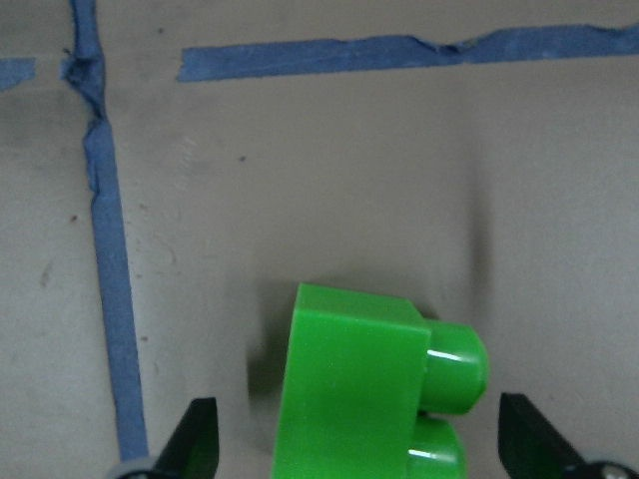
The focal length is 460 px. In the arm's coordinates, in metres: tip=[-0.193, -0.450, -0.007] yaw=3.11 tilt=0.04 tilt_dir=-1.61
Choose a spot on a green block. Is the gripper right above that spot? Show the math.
Green block: at (369, 364)
Going straight down, the gripper lands at: (355, 406)
Error right in the image ≈ 0.002 m
Error up in the image ≈ 0.026 m
Image right, in the arm's axes = (cos(yaw), sin(yaw)) = (cos(3.11), sin(3.11)) = (-1.000, 0.032)
Image up, in the arm's axes = (-sin(yaw), cos(yaw)) = (-0.032, -1.000)
Move = error right × image right + error up × image up = 0.002 × (-1.000, 0.032) + 0.026 × (-0.032, -1.000) = (-0.003, -0.026) m
Goal = tip + move = (-0.193, -0.450) + (-0.003, -0.026) = (-0.196, -0.476) m
Distance to move = √((-0.003)² + (-0.026)²) = 0.026 m
Lined up (within 0.02 m)? 0.026 ≥ 0.02, so no
